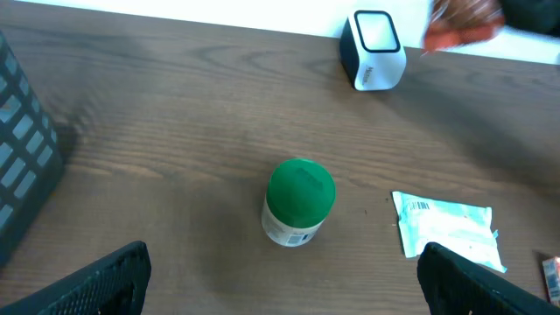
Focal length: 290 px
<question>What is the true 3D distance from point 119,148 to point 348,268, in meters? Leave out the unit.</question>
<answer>0.316</answer>
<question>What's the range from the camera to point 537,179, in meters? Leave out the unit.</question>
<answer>0.431</answer>
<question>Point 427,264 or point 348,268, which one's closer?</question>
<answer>point 427,264</answer>
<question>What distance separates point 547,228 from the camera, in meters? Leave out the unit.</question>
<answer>0.382</answer>
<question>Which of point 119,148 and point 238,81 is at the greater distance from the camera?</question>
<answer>point 238,81</answer>
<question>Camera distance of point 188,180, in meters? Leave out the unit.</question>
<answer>0.349</answer>
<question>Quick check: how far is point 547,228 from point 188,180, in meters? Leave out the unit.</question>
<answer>0.481</answer>
